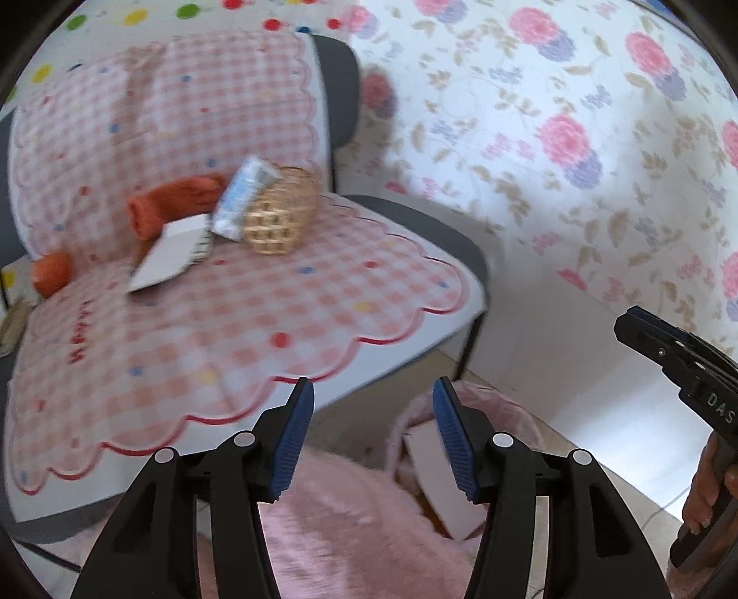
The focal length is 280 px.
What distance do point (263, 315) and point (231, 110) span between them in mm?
362

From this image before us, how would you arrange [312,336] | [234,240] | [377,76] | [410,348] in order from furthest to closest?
1. [377,76]
2. [234,240]
3. [410,348]
4. [312,336]

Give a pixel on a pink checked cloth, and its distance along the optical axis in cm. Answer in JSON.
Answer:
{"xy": [258, 318], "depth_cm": 23.2}

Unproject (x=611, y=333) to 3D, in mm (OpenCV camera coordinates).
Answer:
(544, 45, 473)

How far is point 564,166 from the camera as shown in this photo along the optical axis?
411 millimetres

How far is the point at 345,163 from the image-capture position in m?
0.779

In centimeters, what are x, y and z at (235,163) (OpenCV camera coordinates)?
(-22.6, -24.9, 38.6)

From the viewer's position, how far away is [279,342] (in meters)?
0.217

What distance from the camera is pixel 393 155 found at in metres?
0.666

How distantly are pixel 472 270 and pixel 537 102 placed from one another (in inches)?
16.52

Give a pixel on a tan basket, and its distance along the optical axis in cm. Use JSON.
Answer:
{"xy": [282, 212], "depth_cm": 27.8}

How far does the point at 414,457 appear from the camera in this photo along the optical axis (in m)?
0.388

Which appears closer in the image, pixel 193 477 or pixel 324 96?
pixel 193 477

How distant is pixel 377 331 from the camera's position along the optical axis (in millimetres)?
248

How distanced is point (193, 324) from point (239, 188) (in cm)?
19.7

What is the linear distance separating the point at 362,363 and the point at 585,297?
0.551m

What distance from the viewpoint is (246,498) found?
52 millimetres

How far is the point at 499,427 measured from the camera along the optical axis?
1.422ft

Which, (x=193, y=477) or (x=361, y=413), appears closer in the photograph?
(x=193, y=477)
